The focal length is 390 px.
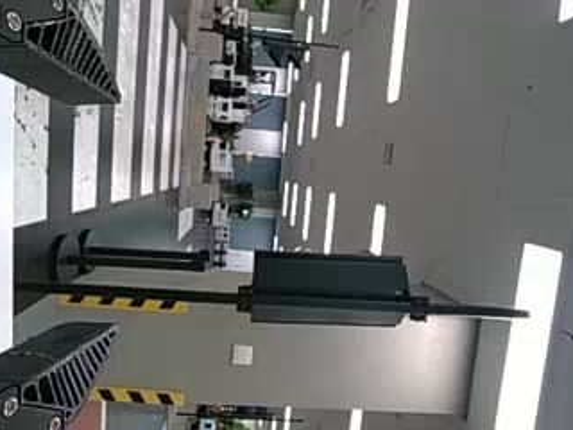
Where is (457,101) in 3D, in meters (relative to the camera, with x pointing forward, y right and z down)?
(3.123, 1.336, -0.896)

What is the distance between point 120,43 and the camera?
3.05 metres

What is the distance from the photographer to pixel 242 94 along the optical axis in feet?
32.31

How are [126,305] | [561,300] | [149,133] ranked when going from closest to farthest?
1. [561,300]
2. [126,305]
3. [149,133]

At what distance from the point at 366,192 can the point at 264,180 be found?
5.68m

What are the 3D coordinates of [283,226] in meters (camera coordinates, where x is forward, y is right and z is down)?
(9.395, -0.084, 0.280)

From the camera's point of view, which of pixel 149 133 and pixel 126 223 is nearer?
pixel 126 223

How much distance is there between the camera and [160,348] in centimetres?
242.2

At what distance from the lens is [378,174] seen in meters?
4.75

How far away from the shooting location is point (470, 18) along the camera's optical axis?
303.1 centimetres

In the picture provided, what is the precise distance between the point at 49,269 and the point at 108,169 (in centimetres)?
110.3

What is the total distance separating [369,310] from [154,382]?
1.54 meters

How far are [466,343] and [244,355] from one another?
147.0 cm

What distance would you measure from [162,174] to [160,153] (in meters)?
0.37

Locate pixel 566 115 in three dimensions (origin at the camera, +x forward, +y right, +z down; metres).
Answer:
(2.063, 1.427, -0.510)

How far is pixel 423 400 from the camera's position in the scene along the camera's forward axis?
265.1 cm

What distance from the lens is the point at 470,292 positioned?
108.76 inches

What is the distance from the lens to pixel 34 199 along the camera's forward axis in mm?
1974

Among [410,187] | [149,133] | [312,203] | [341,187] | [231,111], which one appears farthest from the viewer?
[231,111]

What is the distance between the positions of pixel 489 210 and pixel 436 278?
2.728 feet

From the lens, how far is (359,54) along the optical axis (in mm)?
6002

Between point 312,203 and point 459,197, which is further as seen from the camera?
point 312,203

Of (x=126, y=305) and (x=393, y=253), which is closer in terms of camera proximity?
(x=126, y=305)
